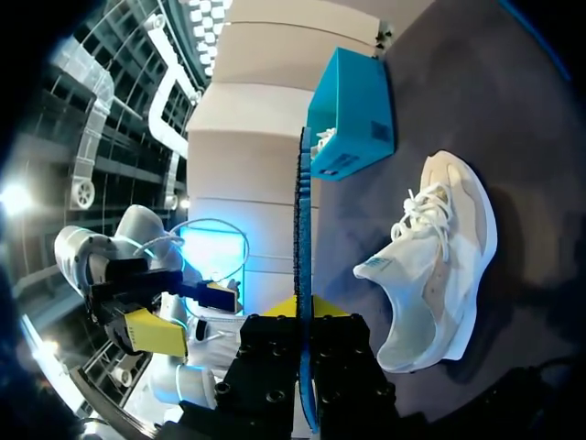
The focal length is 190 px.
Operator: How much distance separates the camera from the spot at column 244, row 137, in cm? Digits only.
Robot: 151.1
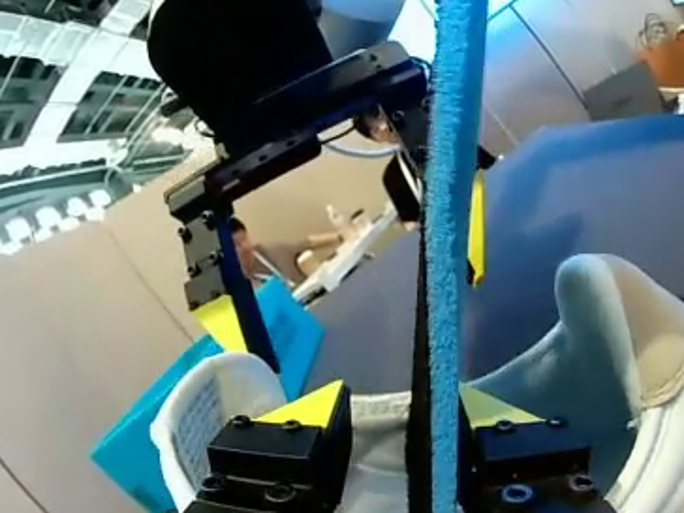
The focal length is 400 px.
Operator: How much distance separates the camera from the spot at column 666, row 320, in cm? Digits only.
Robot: 7.5
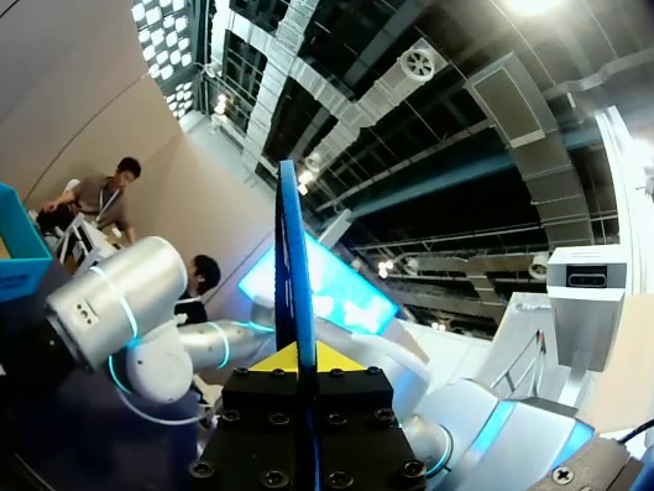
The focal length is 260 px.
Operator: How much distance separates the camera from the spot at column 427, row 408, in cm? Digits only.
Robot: 45.9
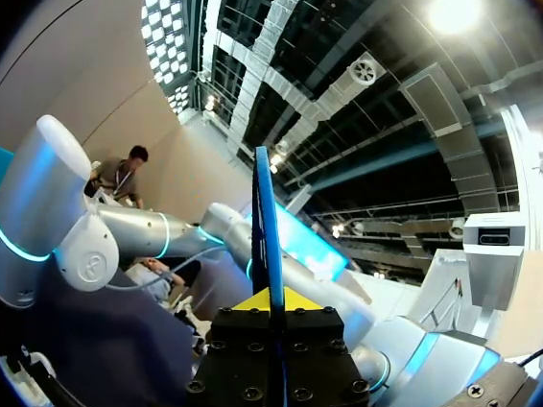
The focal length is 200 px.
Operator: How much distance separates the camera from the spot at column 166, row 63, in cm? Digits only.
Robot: 454.9
